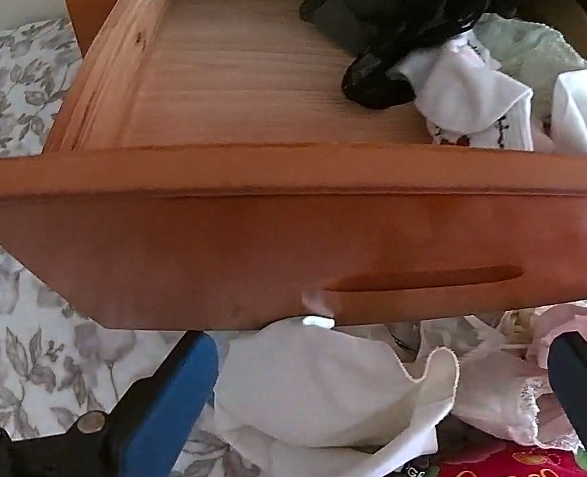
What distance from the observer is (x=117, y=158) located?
11.5 cm

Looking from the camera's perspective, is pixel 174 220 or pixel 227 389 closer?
pixel 174 220

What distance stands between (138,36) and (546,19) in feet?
1.136

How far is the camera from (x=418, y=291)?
0.193 m

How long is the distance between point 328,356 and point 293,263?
0.241 ft

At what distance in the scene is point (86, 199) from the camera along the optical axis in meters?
0.114

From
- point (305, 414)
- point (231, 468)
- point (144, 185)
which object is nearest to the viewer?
point (144, 185)

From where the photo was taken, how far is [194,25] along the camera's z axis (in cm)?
29.0

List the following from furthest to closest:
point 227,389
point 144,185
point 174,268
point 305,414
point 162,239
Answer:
point 227,389 → point 305,414 → point 174,268 → point 162,239 → point 144,185

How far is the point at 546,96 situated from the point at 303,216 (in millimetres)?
217

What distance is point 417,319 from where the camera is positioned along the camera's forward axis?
240 millimetres

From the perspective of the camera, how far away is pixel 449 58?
201mm

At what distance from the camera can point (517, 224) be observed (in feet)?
0.444

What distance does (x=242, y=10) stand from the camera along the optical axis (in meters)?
0.300

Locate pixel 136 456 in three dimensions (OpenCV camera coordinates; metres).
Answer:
(-0.035, 0.045, 0.074)

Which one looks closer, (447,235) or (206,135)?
(447,235)

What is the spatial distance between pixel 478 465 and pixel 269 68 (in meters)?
0.299

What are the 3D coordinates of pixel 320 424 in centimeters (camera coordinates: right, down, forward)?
(1.2, 10.9, 22.7)

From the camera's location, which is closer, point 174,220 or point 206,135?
point 174,220

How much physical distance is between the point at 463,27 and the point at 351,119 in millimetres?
92

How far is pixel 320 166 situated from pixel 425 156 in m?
0.032

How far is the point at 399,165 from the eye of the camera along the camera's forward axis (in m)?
0.116

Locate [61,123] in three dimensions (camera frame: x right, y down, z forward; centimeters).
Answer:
(-10.8, -4.8, 16.1)
